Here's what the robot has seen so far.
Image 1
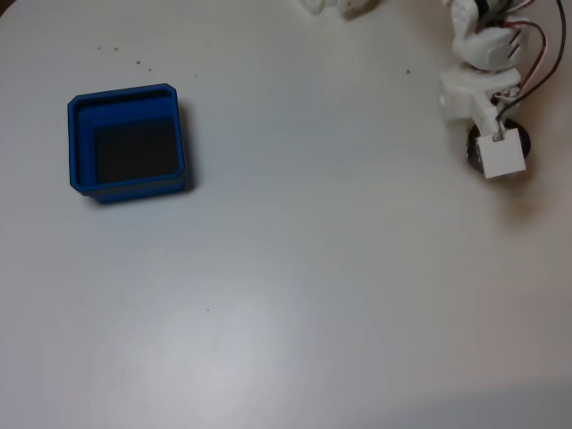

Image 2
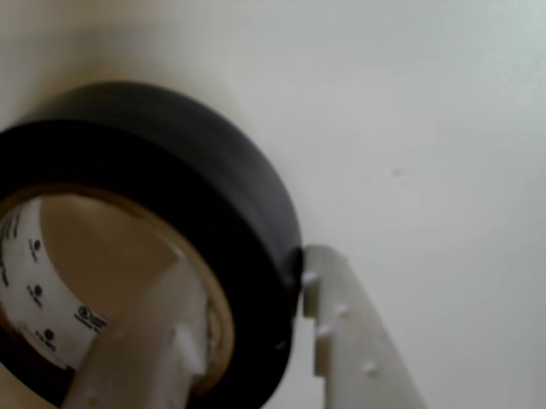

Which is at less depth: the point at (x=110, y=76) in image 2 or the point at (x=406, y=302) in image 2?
point at (x=110, y=76) in image 2
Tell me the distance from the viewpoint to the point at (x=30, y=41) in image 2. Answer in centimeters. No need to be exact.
9
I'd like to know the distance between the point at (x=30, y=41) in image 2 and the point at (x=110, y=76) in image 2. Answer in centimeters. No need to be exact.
4
